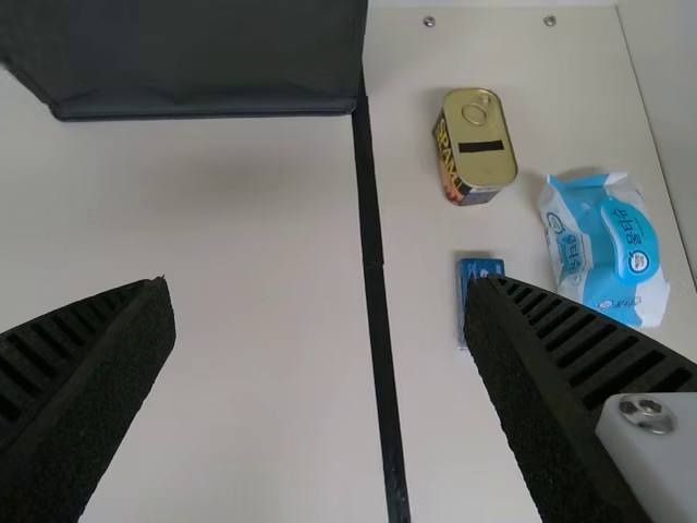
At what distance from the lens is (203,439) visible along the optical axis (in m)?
0.346

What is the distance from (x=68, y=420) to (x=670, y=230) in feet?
1.691

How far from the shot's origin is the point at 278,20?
324 millimetres

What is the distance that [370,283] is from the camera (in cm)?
38.9

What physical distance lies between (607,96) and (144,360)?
20.96 inches

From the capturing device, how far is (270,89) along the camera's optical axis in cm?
39.9

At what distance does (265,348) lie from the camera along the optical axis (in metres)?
0.368

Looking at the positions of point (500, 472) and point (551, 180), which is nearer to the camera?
point (500, 472)

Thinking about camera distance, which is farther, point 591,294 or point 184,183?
point 184,183

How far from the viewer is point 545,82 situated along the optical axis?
18.25 inches

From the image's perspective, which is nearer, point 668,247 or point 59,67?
point 59,67

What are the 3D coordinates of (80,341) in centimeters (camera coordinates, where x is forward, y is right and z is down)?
(8.7, -5.5, 1.6)

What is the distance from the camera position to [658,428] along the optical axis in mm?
59

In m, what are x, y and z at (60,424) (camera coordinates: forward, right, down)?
(0.068, -0.046, 0.026)

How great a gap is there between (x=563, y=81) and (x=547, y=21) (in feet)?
0.268

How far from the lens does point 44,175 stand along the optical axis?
1.306 feet

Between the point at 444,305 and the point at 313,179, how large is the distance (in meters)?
0.172
